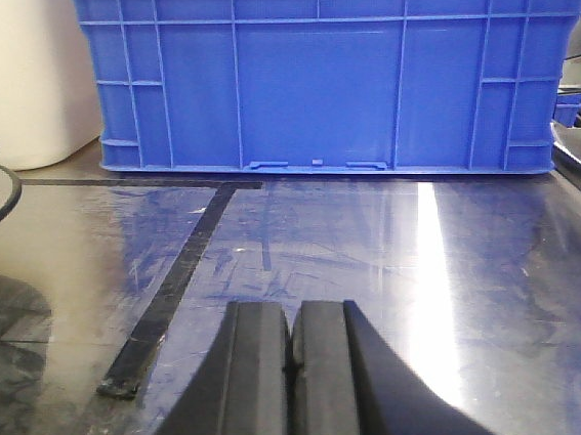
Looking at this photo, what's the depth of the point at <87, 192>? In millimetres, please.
435 millimetres or so.

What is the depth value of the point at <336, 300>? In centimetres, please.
28.3 centimetres from the camera.

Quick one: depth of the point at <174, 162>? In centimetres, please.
I'd estimate 46.7 centimetres.

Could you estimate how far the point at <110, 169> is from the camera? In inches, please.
The camera is 18.1 inches from the point at <110, 169>.

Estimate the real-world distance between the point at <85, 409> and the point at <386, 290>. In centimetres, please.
roughly 16.5 centimetres

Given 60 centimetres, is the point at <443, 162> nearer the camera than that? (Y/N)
Y

